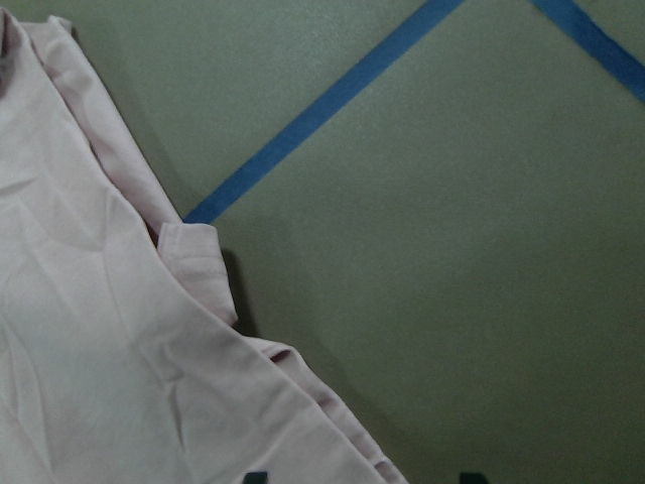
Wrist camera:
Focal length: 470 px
<question>Which of the two, the spot at pixel column 207, row 358 or the spot at pixel column 12, row 401, is further from the camera? Tell me briefly.</question>
<answer>The spot at pixel column 12, row 401, I'd say.</answer>
<question>What's the range from the camera to the spot at pixel column 103, row 385? Tell me briefly.</question>
<answer>Close to 18.9 centimetres.</answer>
<question>what is distance of the spot at pixel column 236, row 143 to the camera
Tell me briefly.</question>
<answer>It's about 19.5 centimetres away.</answer>
<question>Need depth of the spot at pixel column 373, row 368 from the camera. Tell me briefly.</question>
<answer>I'd say 17.0 centimetres.</answer>
<question>what depth is the spot at pixel column 563, row 391 at
Tell me briefly.</question>
<answer>The depth is 15.4 centimetres.</answer>
<question>How far is the spot at pixel column 91, row 163 from where the picture was taken? Tell me briefly.</question>
<answer>The spot at pixel column 91, row 163 sits about 20.9 centimetres away.</answer>
